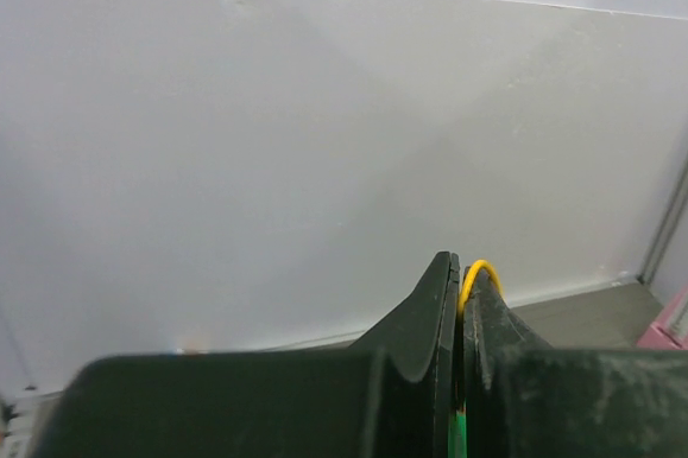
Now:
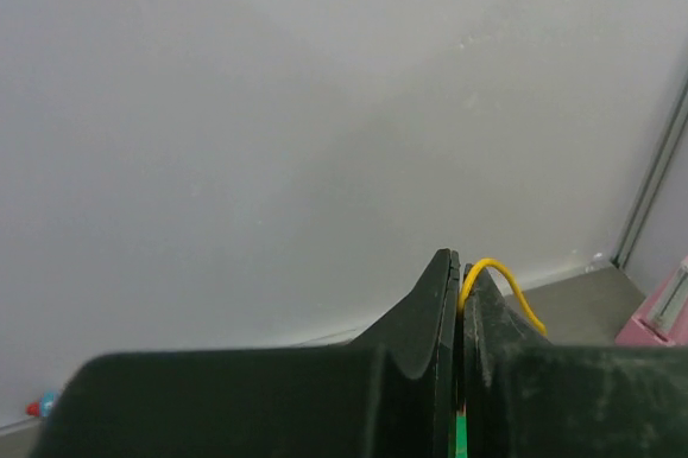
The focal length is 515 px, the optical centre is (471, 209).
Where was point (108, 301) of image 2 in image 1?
[219, 281]
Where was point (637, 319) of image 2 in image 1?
[656, 327]
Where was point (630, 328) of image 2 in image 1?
[649, 335]
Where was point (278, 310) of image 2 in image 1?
[346, 299]
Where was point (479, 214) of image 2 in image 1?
[518, 227]
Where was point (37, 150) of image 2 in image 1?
[188, 158]
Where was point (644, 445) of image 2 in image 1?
on the gripper
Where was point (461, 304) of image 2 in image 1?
on the gripper
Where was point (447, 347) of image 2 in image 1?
on the gripper
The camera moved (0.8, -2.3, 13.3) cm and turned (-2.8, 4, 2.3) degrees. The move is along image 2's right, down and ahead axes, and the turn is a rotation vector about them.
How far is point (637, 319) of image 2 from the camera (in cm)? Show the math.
In image 1: (656, 327)
Lens distortion: small
Corrected for the turn = (656, 327) rotated by (2.8, -4, -2.3) degrees = (619, 292)
Disparity in y = 292 − 319 = -27 px
Pixels from centre = 292 − 209 = 83 px
Depth = (focal length × move down − pixels from centre × move ahead) ÷ disparity = (515 × (-2.3) − 83 × 13.3) ÷ (-27) = (-1184.5 − 1103.9) ÷ (-27) = -2288.4 ÷ (-27) = 84.8 cm
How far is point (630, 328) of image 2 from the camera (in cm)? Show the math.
In image 1: (649, 335)
Lens distortion: small
Corrected for the turn = (649, 335) rotated by (2.8, -4, -2.3) degrees = (612, 300)
Disparity in y = 300 − 328 = -28 px
Pixels from centre = 300 − 209 = 91 px
Depth = (focal length × move down − pixels from centre × move ahead) ÷ disparity = (515 × (-2.3) − 91 × 13.3) ÷ (-28) = (-1184.5 − 1210.3) ÷ (-28) = -2394.8 ÷ (-28) = 85.5 cm
